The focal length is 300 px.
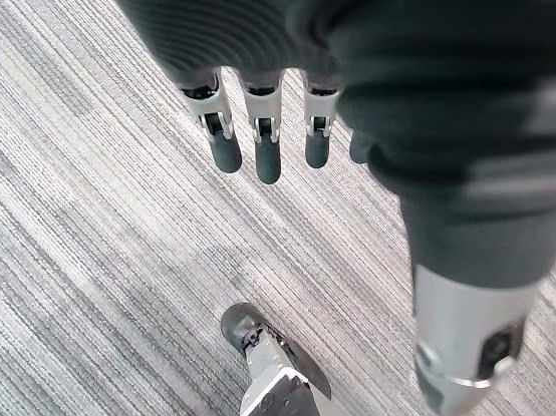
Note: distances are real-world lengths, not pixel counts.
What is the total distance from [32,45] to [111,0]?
5.79 inches

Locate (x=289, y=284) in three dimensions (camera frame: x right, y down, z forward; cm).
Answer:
(1.9, 11.8, 46.4)

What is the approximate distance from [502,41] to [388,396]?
518 millimetres

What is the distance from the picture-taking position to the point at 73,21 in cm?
51.3

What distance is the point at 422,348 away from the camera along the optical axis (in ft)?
0.23

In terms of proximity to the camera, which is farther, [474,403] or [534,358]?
[534,358]

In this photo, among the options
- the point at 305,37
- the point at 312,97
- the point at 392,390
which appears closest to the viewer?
the point at 305,37

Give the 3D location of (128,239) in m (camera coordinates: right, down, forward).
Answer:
(-0.222, 0.047, 0.463)

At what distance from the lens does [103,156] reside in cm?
48.4

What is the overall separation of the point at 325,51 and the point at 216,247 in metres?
0.43

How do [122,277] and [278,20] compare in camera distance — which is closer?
[278,20]

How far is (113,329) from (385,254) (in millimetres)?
426

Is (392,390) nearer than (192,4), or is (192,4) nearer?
(192,4)

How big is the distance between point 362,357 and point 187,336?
26.4 centimetres

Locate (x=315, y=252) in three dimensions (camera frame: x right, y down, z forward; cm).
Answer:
(6.1, 7.1, 47.9)

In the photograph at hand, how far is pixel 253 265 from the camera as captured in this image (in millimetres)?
468

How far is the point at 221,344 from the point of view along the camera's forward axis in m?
0.44

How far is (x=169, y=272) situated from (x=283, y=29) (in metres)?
0.45

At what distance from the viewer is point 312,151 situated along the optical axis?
6.67 inches

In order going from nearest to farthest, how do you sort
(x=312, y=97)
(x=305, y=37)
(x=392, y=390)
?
1. (x=305, y=37)
2. (x=312, y=97)
3. (x=392, y=390)

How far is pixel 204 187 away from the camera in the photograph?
0.49 m

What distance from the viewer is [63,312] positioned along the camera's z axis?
431 mm

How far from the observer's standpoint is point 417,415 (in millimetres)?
435
